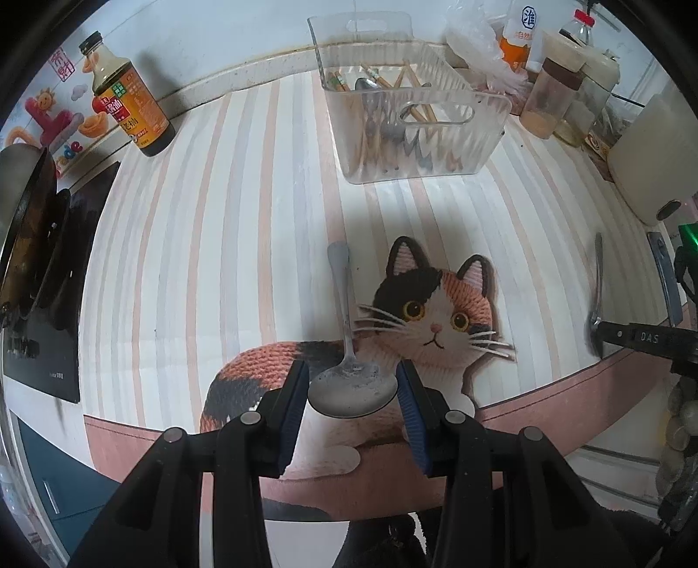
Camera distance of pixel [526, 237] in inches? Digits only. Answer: 8.4
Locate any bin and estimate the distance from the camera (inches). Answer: [410, 131], 6.8 inches
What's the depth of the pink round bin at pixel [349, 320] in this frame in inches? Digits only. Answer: not visible
